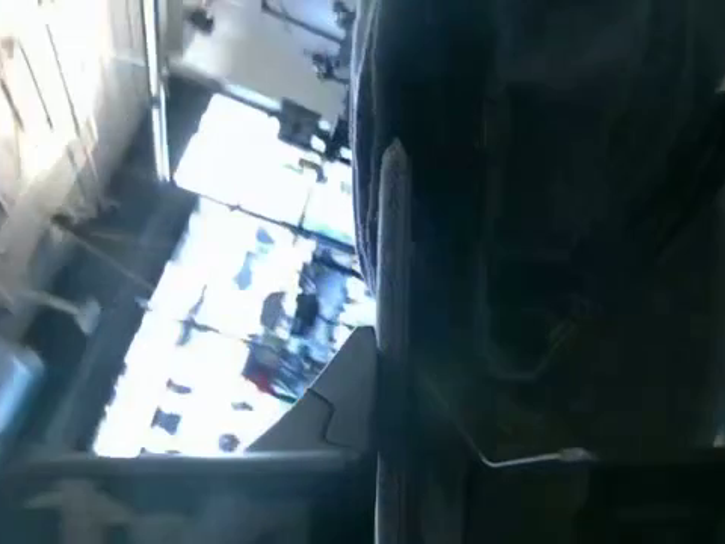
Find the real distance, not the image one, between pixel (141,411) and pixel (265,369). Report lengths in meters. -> ~1.09 m
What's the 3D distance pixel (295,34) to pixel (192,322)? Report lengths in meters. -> ~2.64 m
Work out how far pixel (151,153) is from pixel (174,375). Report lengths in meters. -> ~2.01 m
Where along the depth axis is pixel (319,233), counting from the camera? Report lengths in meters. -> ~4.40 m
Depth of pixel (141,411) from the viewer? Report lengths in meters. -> ~4.09 m
